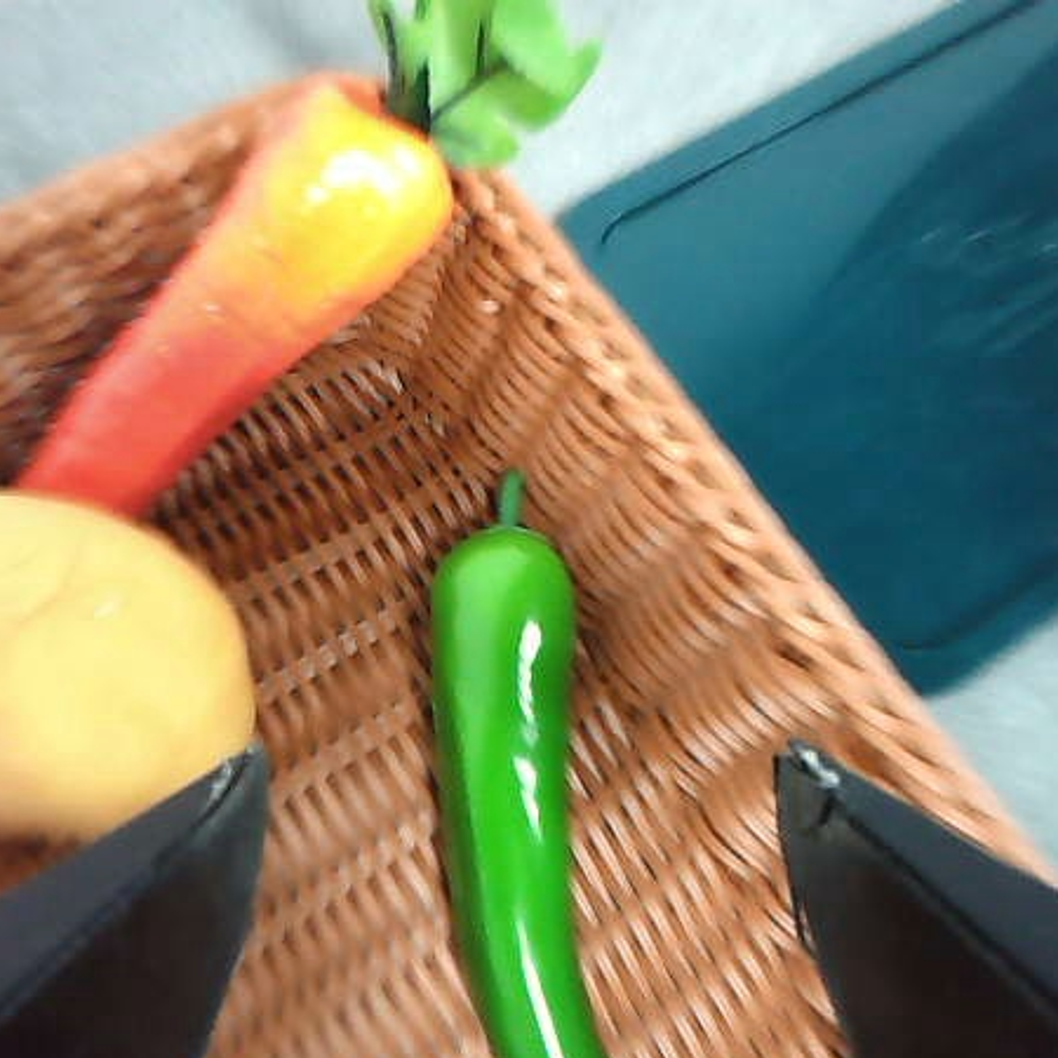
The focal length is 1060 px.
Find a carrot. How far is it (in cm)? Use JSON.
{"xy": [337, 201], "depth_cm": 22.3}
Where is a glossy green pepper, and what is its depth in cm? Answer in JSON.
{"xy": [504, 600], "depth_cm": 23.4}
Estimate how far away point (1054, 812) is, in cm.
26.4
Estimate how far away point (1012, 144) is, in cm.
32.7
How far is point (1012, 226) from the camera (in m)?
0.318
